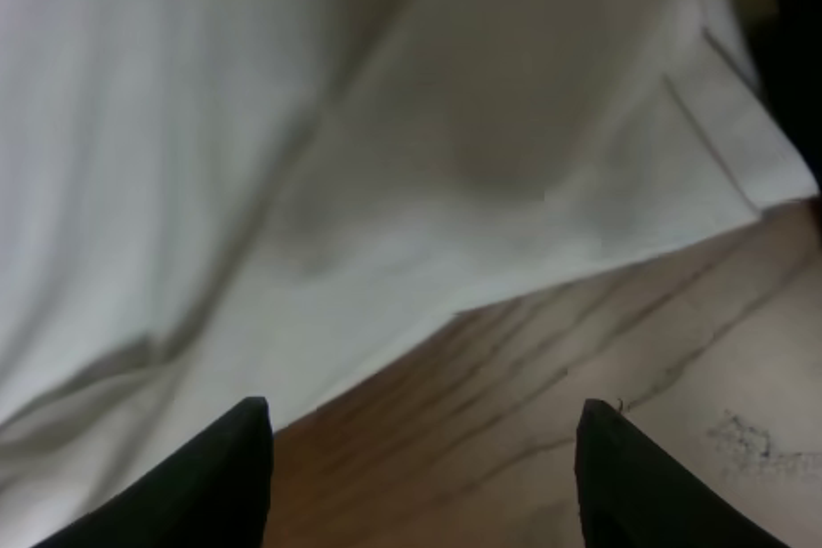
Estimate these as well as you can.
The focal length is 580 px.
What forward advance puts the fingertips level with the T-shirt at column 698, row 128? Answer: 4.5 centimeters from the fingertips.
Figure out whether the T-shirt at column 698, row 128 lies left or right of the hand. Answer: Hmm, right.
